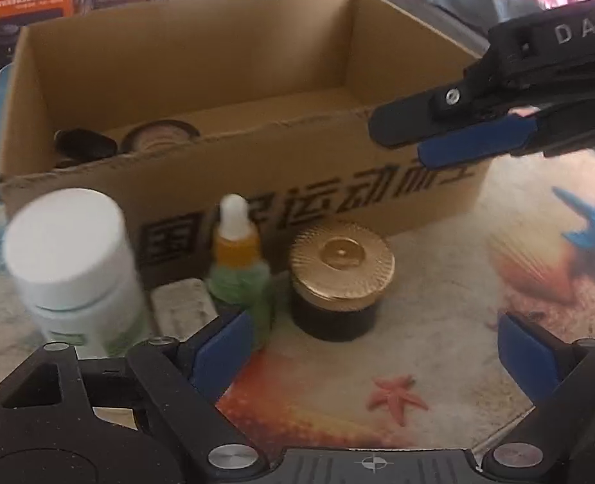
the white bottle seen at (73, 269) camera depth:
15 centimeters
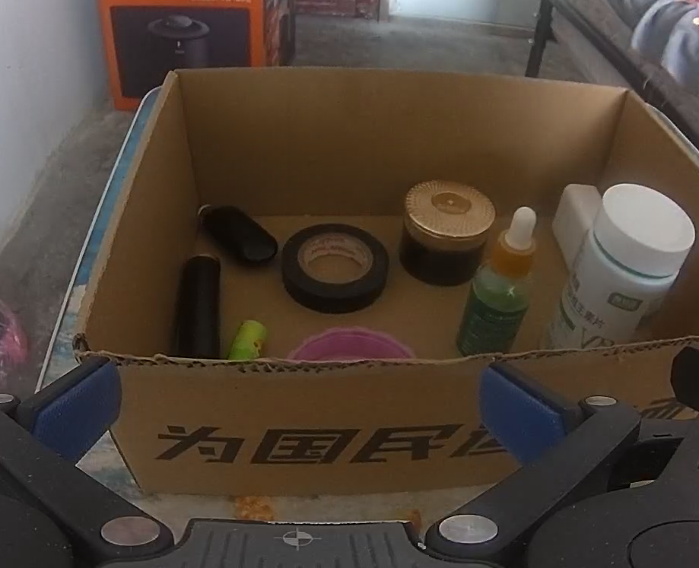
the open cardboard box seen at (321, 430) camera depth:
20 centimeters
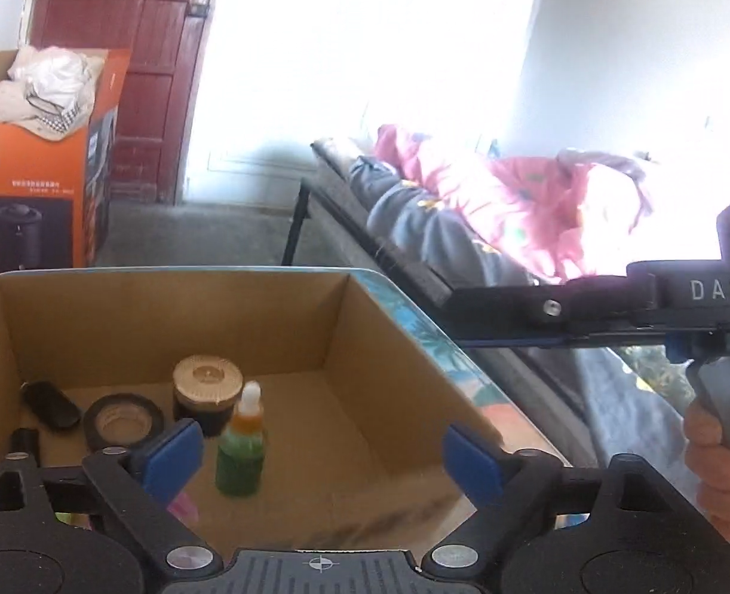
the beige ribbed lid seen at (206, 386) camera depth:
31 centimeters
